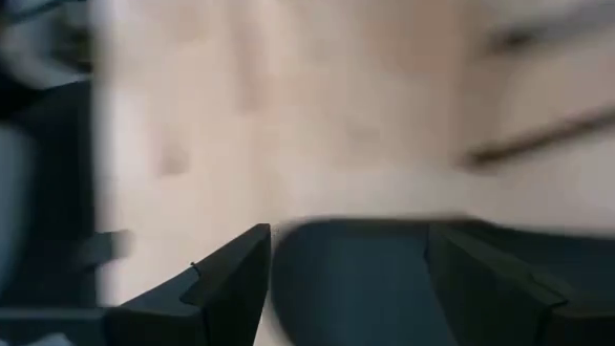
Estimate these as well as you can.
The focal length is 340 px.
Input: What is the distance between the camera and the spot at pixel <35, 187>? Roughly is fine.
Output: about 58 centimeters
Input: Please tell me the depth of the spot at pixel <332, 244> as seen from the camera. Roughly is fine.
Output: about 23 centimeters
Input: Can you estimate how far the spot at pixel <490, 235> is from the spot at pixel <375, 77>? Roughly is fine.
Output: about 14 centimeters
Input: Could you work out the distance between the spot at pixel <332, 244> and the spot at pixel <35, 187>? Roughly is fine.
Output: about 60 centimeters
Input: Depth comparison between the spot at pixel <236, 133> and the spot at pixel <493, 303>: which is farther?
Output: the spot at pixel <236, 133>
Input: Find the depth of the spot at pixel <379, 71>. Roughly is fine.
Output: about 27 centimeters
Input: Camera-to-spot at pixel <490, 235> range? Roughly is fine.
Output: about 21 centimeters
